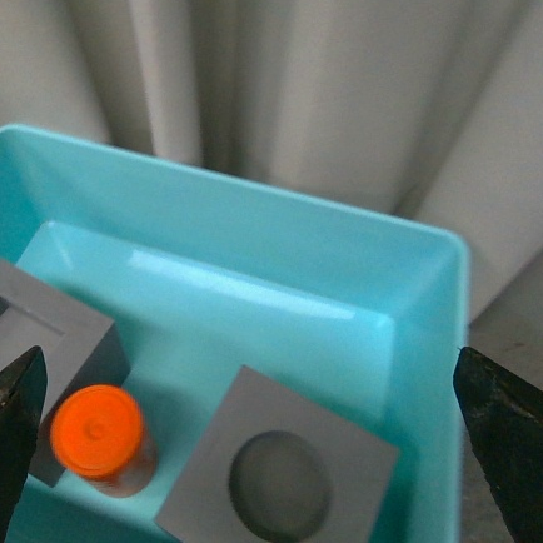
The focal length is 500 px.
Q: If the camera swivels sideways, in which direction, right or left, is the square-recess cube at column 11, row 312 lost before it is ever centred?
1) right
2) left
A: 1) right
Q: If the robot was trying to centre the square-recess cube at column 11, row 312, did its aim overshoot to the right?
1) no
2) yes
A: 2) yes
